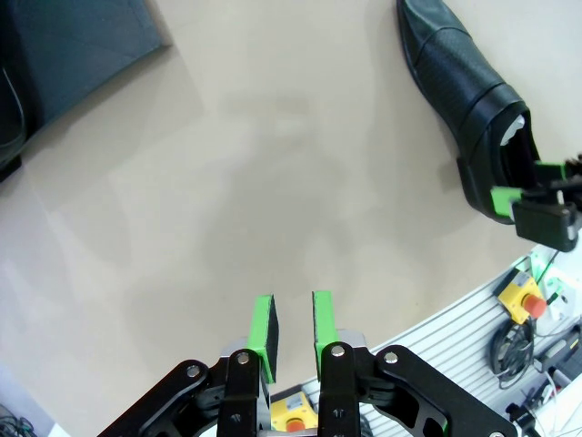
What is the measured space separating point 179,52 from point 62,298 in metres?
0.316

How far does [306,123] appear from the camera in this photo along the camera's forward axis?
0.316 m

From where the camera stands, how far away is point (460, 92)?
0.871ft

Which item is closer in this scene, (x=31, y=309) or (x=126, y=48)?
(x=126, y=48)

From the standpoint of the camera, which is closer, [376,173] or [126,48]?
[126,48]

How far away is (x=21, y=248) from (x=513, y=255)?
0.646 metres

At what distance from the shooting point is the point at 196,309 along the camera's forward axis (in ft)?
1.153

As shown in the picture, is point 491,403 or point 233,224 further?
point 491,403

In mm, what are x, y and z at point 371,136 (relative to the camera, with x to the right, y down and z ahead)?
(82, -90, 326)

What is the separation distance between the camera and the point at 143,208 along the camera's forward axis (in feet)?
1.045

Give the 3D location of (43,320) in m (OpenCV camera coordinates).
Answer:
(-0.329, 0.128, 0.334)

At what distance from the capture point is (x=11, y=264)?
31.2 cm

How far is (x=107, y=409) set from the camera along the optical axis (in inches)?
14.81

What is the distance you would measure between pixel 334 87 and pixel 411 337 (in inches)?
18.10

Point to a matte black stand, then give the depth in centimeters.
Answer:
(64, 46), 20.6 centimeters

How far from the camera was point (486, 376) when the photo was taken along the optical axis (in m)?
0.617

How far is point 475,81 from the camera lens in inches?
9.99

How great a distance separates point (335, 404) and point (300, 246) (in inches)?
10.63
